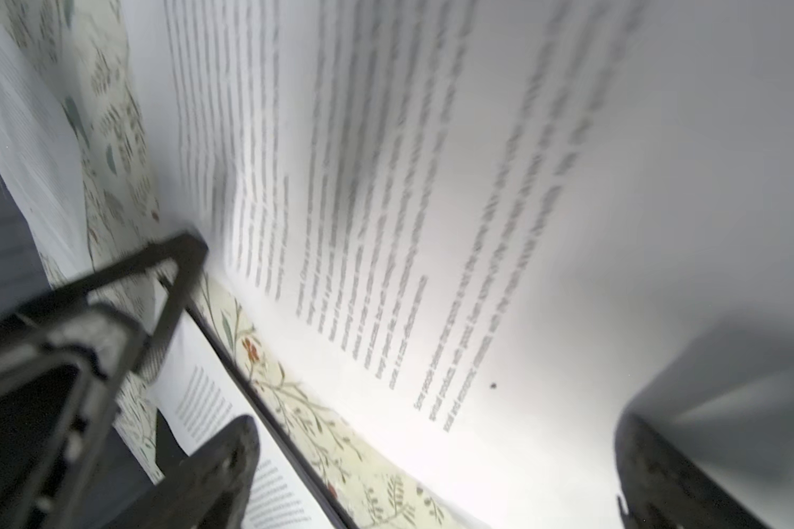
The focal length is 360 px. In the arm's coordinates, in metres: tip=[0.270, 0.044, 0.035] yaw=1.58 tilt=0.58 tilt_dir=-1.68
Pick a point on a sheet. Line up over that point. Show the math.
Sheet: at (26, 128)
Spot straight below the gripper: (480, 371)
Offset right in the image ≈ -0.423 m
Offset up in the image ≈ 0.040 m
Image right, in the arm's axes = (cos(yaw), sin(yaw)) = (cos(1.58), sin(1.58)) = (-0.009, 1.000)
Image up, in the arm's axes = (-sin(yaw), cos(yaw)) = (-1.000, -0.009)
Move = offset right × image right + offset up × image up = -0.423 × (-0.009, 1.000) + 0.040 × (-1.000, -0.009) = (-0.036, -0.423) m
Goal = tip + move = (0.270, 0.044) + (-0.036, -0.423) = (0.234, -0.379) m
Length of the move = √((-0.036)² + (-0.423)²) = 0.425 m
Lined up before the move (within 0.02 m)? 0.425 ≥ 0.02, so no
